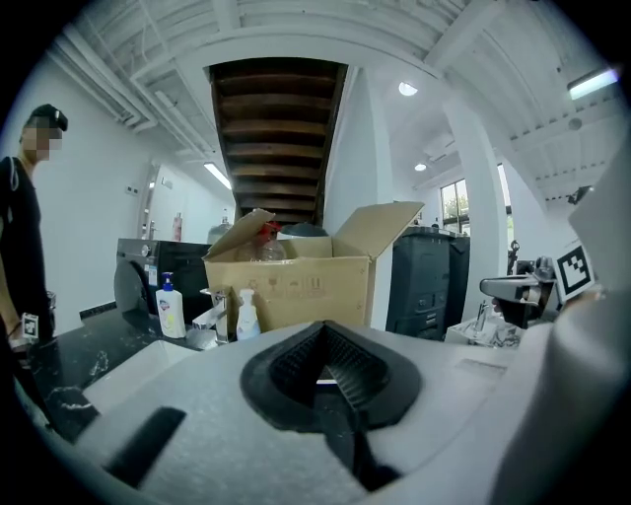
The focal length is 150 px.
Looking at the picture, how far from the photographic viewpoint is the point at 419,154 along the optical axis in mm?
3357

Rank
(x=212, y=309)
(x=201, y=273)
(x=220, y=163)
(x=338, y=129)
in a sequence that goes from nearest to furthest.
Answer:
(x=212, y=309)
(x=201, y=273)
(x=338, y=129)
(x=220, y=163)

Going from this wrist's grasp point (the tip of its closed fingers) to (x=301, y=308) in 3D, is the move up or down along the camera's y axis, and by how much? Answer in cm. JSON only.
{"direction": "down", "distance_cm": 12.1}

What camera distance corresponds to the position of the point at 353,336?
0.278 ft

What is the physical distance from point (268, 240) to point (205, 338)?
554 mm

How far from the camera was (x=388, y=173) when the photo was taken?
0.72 m

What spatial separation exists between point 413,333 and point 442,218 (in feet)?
20.65

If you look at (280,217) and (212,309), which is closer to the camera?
(212,309)

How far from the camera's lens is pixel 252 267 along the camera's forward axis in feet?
1.32

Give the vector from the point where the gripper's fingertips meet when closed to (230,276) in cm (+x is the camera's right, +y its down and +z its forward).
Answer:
(-27.5, 2.4, 29.2)

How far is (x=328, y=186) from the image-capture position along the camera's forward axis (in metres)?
2.08

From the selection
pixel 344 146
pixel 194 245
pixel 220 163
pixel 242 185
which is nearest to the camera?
pixel 194 245

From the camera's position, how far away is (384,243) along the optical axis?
1.474 feet

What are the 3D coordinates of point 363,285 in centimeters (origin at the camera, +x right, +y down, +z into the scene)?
(13.2, 10.6, 43.6)

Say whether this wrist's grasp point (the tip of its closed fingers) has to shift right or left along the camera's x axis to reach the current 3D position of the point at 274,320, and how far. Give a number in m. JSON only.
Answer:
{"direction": "left", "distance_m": 0.150}

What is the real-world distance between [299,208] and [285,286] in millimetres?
1939

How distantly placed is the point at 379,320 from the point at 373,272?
0.854ft

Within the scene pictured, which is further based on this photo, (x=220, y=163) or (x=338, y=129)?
(x=220, y=163)

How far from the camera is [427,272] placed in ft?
2.77

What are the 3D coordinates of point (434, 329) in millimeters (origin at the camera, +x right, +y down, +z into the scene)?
(846, 587, 865)

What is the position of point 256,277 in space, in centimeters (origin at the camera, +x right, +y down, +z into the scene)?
(-18.1, 7.8, 40.5)

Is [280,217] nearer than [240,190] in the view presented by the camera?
No

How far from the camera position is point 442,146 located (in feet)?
9.59

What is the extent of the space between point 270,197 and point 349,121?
1465 mm

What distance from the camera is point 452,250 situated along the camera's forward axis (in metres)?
1.06

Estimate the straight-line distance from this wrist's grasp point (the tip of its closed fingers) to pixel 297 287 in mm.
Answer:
321

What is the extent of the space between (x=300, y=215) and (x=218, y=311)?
219.3cm
